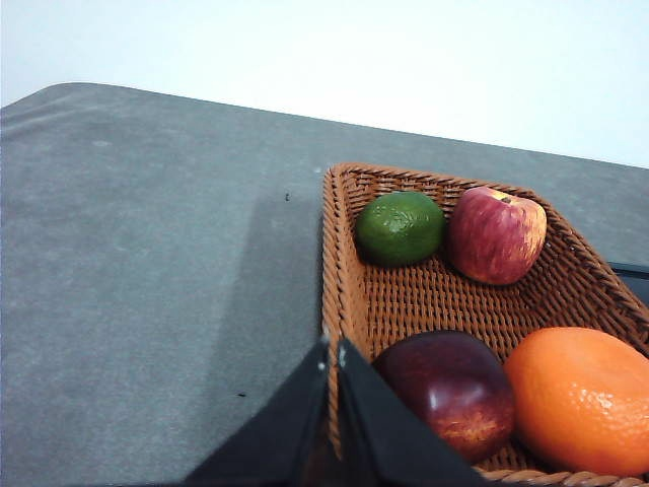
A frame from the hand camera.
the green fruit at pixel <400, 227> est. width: 6.9cm
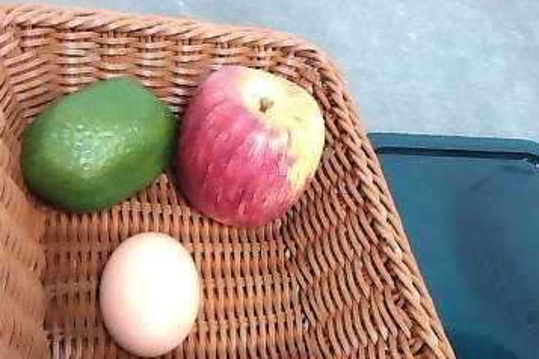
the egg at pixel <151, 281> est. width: 4.3cm
